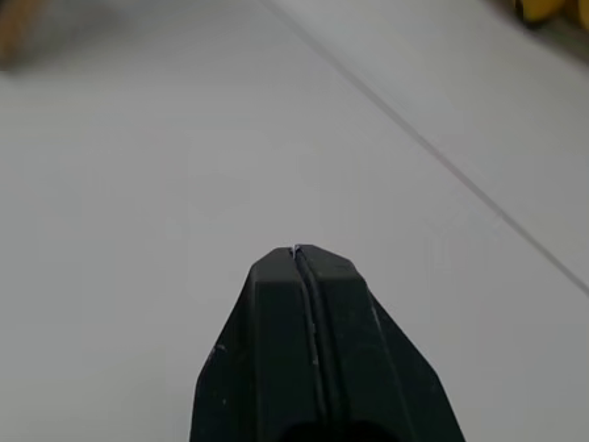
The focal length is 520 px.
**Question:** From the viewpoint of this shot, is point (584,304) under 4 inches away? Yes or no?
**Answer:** no

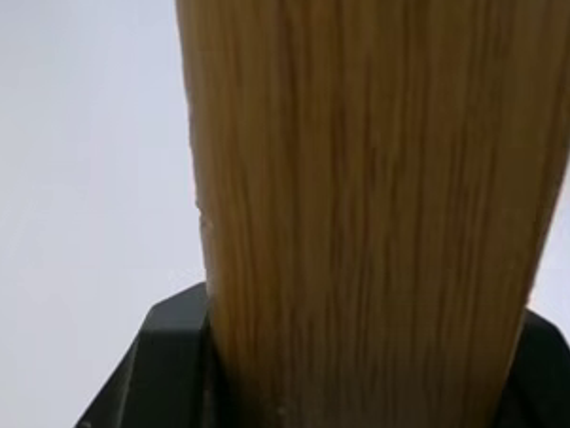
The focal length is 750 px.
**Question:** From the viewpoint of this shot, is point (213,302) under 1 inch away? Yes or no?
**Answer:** no

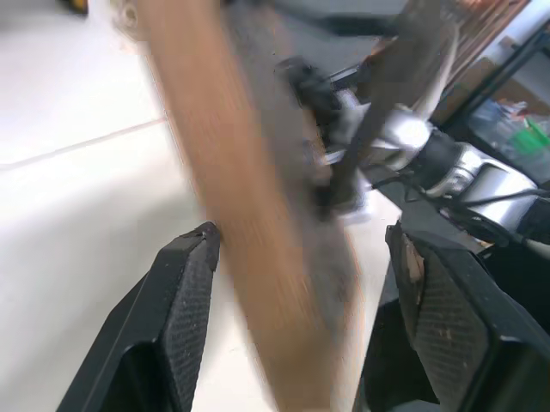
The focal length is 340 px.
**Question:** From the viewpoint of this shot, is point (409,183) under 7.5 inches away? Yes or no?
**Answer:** no

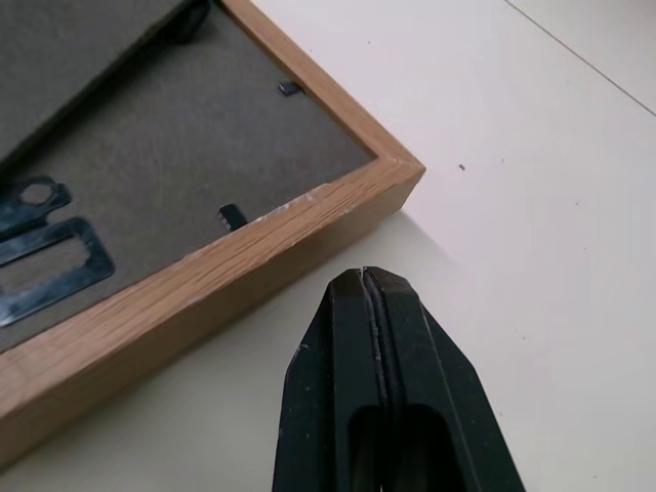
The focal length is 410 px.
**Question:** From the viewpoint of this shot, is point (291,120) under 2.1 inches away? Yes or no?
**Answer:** no

